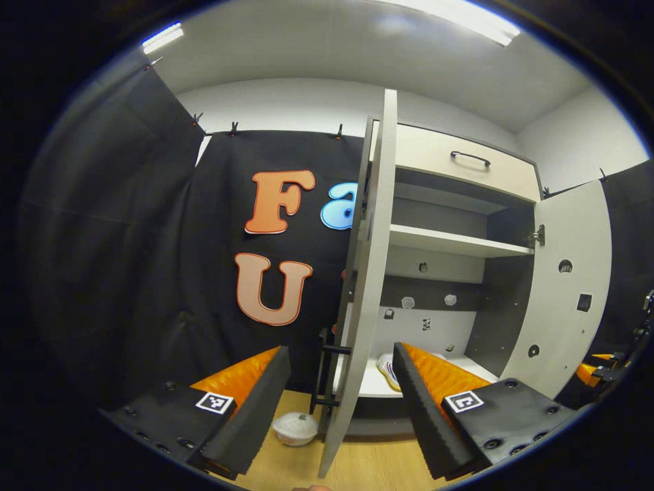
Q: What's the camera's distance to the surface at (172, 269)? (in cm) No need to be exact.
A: Its depth is about 76 centimetres.
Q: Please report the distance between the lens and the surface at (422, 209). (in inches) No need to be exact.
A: Approximately 29 inches.
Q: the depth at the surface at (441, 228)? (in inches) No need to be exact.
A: It's 29 inches away.
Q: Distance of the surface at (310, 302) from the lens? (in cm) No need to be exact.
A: Looks like 85 centimetres.
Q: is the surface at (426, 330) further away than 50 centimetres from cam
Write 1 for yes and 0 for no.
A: 1
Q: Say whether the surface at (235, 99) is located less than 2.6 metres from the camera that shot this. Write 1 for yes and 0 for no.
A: 1
